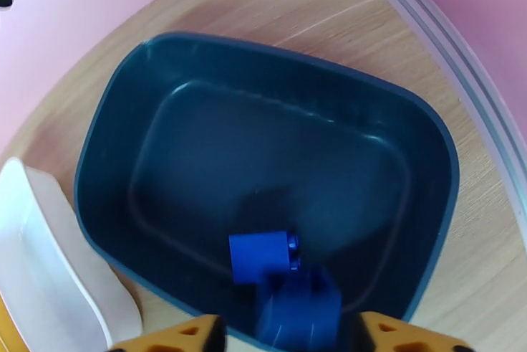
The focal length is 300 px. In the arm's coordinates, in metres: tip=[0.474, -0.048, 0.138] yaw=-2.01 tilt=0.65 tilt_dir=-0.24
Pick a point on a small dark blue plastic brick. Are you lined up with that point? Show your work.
Small dark blue plastic brick: at (260, 255)
Spot straight below the gripper: (313, 273)
Error right in the picture ≈ -0.032 m
Error up in the picture ≈ 0.016 m
Picture right, in the arm's axes = (cos(yaw), sin(yaw)) = (cos(-2.01), sin(-2.01)) = (-0.425, -0.905)
Picture up, in the arm's axes = (-sin(yaw), cos(yaw)) = (0.905, -0.425)
Move = error right * picture right + error up * picture up = -0.032 * (-0.425, -0.905) + 0.016 * (0.905, -0.425) = (0.028, 0.022) m
Target = tip + move = (0.474, -0.048) + (0.028, 0.022) = (0.502, -0.026) m
Distance to move = sqrt(0.028^2 + 0.022^2) = 0.036 m
Lined up (within 0.02 m)? 0.036 >= 0.02, so no
